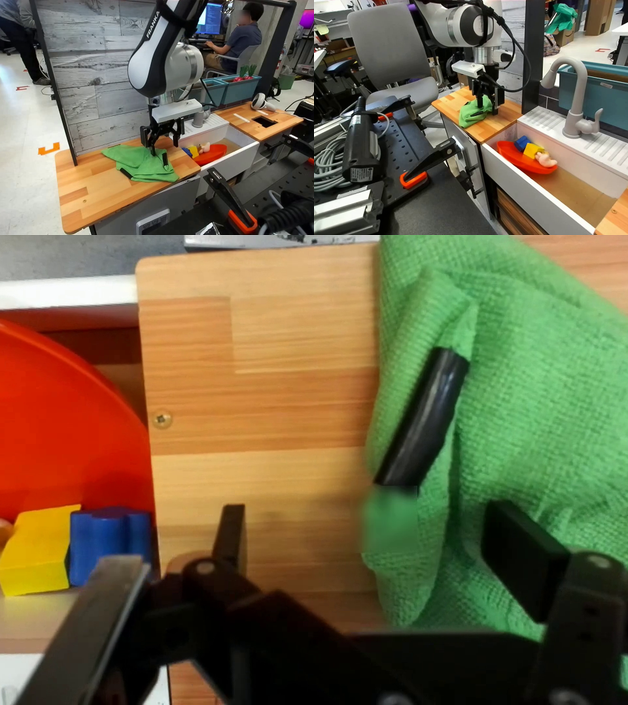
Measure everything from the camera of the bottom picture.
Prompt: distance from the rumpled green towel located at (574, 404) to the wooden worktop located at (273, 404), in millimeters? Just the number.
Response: 107

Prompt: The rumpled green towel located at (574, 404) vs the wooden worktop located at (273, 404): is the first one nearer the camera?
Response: yes

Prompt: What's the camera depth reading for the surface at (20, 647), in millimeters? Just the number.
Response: 211

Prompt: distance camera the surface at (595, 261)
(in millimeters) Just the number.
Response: 184

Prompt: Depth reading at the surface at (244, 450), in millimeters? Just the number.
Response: 198

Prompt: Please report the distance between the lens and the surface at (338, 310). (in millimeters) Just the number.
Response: 189

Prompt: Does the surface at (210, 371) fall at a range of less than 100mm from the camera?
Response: no

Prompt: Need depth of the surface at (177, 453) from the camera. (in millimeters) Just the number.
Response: 197

